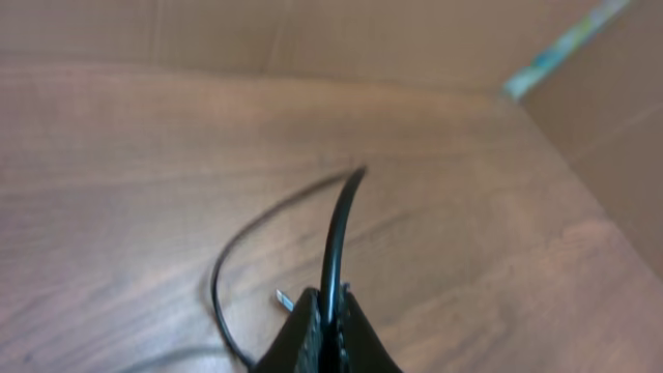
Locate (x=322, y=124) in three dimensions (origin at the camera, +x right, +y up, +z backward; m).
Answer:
(-0.015, 0.092, -0.501)

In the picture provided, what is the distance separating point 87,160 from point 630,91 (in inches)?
38.68

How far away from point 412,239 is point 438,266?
0.161ft

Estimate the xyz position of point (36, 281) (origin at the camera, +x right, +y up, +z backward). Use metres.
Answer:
(-0.226, -0.072, -0.255)

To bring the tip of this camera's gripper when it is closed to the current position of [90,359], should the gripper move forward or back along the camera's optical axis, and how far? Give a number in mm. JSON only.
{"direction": "forward", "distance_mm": 150}

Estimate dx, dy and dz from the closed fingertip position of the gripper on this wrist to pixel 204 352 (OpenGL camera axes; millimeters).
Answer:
(-106, -104, -183)

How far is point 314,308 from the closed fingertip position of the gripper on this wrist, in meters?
0.01

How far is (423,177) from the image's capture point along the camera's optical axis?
1.775 ft

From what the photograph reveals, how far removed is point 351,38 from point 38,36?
37.4 cm

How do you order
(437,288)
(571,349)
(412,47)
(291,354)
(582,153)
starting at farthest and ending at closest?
1. (582,153)
2. (412,47)
3. (571,349)
4. (437,288)
5. (291,354)

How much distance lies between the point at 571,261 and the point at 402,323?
1.369 feet

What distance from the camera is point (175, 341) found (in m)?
0.27

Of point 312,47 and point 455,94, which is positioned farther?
point 455,94

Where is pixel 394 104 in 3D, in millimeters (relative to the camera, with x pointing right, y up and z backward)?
(114, 153, -622)

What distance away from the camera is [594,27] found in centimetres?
76.2

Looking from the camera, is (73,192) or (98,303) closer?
(98,303)

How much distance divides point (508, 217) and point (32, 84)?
0.68 m

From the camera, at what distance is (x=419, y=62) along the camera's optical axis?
24.86 inches

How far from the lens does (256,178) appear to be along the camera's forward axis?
0.40m

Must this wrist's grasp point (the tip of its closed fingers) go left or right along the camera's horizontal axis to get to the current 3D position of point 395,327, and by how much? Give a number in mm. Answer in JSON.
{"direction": "right", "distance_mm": 70}

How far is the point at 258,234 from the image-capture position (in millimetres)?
359

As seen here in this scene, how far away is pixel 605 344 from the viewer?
517mm

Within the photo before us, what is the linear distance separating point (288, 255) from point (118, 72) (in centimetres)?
29.3

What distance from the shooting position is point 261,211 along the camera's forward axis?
14.79 inches

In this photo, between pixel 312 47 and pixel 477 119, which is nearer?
pixel 312 47

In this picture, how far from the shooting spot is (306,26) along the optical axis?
45.5cm

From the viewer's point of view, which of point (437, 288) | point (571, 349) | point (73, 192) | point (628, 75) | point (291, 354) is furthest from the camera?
point (628, 75)
